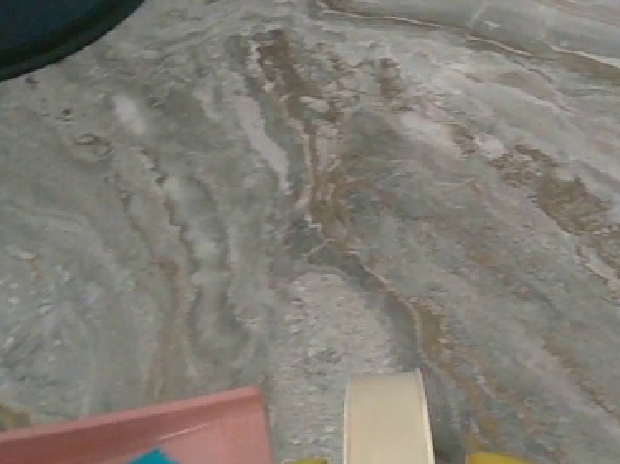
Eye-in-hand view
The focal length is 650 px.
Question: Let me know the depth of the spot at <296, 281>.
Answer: 28.9cm

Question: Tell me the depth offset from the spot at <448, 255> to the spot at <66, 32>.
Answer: 8.7cm

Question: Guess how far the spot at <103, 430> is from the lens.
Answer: 25.6cm

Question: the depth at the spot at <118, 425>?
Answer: 25.6cm

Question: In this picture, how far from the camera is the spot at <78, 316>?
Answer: 29.3cm

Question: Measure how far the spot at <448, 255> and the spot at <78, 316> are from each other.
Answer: 16.5cm

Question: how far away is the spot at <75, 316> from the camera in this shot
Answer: 29.3cm

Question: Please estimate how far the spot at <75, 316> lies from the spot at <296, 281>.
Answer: 9.7cm

